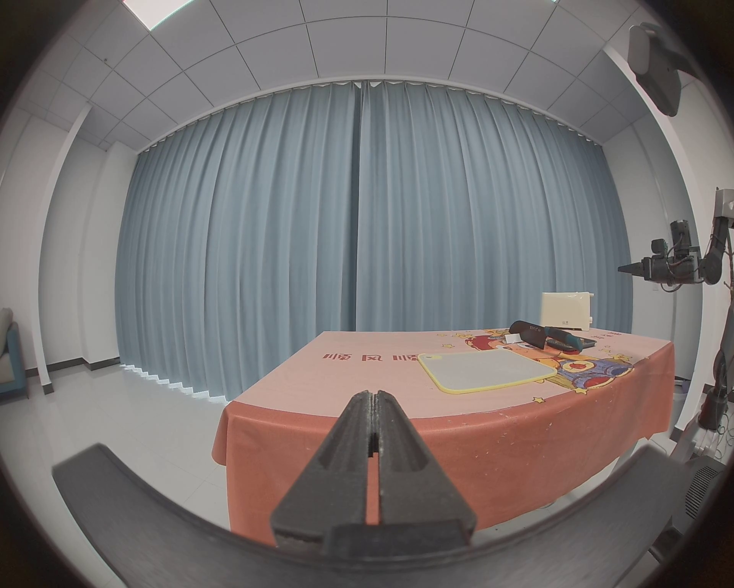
- From where this photo was taken, how far away is point <391, 337>? No need to be exact.
- ~0.7 m
- As seen in the photo, which lies farther from the camera: point <425, 160> or the grey cutting board near <484, 369>?
- point <425, 160>
- How far off is point <523, 296> from whoever took this picture? No need to be exact.
- ~1.2 m
- What's the camera depth reading for point <262, 308>? No need to be exact.
- ~1.3 m
- Which one is less deep in the scene, point <221, 438> or point <237, 360>?
- point <221, 438>
